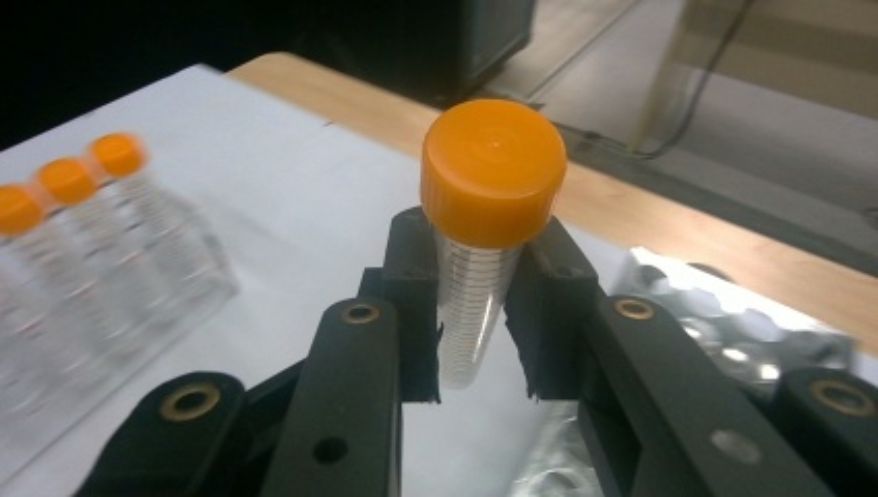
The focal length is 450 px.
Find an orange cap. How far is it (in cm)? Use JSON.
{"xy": [23, 214], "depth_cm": 18.0}
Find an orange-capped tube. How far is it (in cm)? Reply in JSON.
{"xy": [495, 156], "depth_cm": 5.9}
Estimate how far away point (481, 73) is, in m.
1.682
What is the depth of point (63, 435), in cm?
23.5
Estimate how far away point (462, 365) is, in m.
0.122
